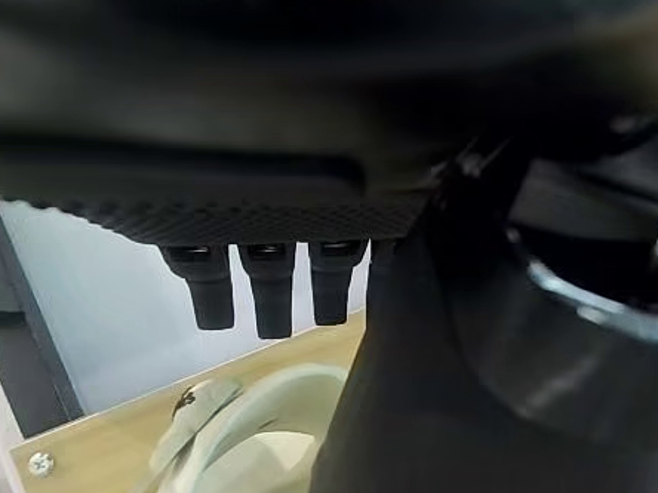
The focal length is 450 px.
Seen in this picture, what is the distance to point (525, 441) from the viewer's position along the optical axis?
0.057 m

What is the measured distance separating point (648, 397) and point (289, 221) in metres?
0.056

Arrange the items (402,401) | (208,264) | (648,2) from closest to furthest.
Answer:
(648,2)
(402,401)
(208,264)

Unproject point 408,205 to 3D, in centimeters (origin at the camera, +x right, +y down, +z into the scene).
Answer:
(1.2, -0.6, 7.1)

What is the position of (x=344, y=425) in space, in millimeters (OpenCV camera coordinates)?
(3, 32, 78)

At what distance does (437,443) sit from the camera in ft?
0.209

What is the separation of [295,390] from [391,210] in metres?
0.179

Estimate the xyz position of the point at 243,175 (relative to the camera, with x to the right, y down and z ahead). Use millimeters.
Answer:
(-11, -9, 60)

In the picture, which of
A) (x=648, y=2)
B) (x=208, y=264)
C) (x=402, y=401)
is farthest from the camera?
(x=208, y=264)

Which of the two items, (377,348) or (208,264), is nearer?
(377,348)

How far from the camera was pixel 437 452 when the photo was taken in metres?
0.064

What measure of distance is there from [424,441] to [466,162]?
0.040 metres

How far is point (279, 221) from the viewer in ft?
0.260

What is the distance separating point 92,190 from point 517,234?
0.057 meters

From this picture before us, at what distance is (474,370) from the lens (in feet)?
0.194

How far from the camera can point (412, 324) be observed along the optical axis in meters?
0.067

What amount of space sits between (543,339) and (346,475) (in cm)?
4.3

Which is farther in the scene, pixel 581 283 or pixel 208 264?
pixel 208 264

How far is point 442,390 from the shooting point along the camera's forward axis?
0.062 metres

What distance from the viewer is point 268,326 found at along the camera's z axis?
0.187 meters

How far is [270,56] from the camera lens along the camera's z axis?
0.164 feet

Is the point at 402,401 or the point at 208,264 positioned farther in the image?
the point at 208,264
